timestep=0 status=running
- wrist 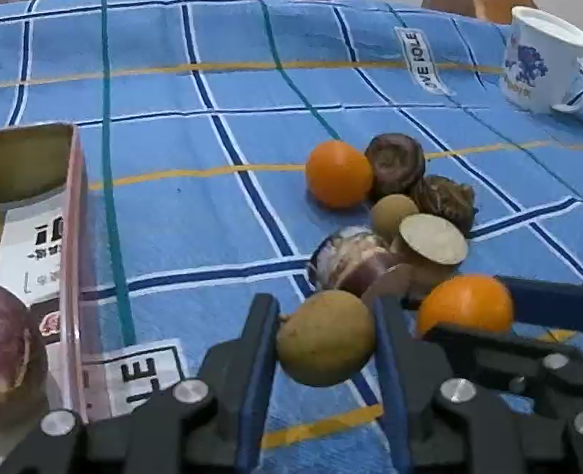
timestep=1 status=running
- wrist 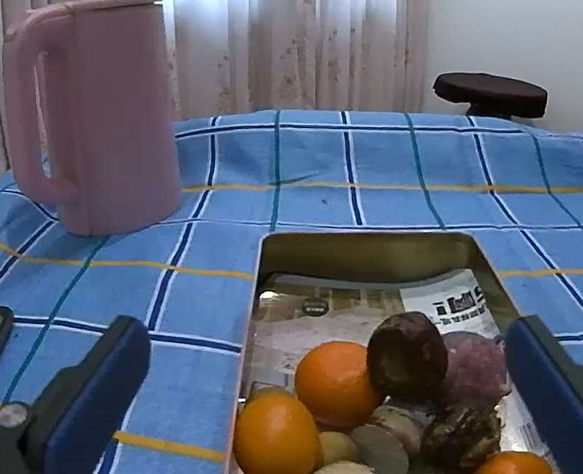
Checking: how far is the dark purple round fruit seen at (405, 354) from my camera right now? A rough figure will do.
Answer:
18 cm
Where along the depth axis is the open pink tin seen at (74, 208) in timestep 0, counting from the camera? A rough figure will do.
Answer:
16 cm
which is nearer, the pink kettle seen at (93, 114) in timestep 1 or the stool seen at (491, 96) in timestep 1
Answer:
the pink kettle
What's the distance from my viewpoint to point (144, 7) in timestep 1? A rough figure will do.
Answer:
33 cm
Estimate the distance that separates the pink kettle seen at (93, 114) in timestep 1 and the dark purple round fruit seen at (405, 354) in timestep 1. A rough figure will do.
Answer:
32 cm
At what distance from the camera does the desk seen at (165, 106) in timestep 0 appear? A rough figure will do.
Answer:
31 cm
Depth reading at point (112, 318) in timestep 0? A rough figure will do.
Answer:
17 cm
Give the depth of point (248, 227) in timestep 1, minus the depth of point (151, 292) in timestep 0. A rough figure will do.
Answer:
22 cm
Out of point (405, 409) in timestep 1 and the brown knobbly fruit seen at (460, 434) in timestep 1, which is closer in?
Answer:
the brown knobbly fruit seen at (460, 434) in timestep 1
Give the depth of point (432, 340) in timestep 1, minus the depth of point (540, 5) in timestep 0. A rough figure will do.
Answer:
-183 cm
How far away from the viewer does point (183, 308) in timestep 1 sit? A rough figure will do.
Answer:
30 cm
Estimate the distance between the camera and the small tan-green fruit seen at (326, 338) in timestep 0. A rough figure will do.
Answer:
11 cm
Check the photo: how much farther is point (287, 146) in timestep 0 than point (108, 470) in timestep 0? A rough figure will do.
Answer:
22 cm
